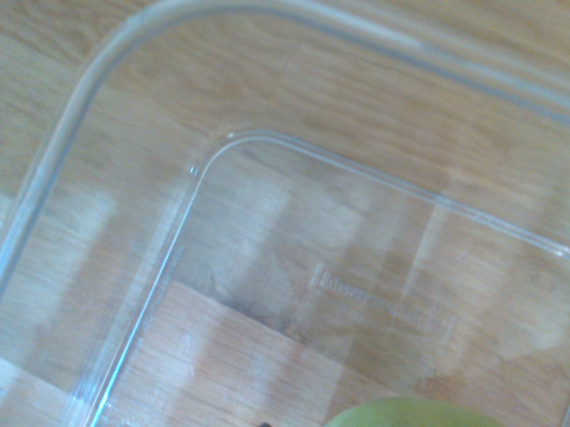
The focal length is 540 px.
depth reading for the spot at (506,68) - 7.5 inches
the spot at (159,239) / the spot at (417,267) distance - 3.5 inches
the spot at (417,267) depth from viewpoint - 7.4 inches
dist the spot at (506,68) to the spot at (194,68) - 4.3 inches
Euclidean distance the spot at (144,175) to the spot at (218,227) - 1.2 inches
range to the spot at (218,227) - 7.4 inches
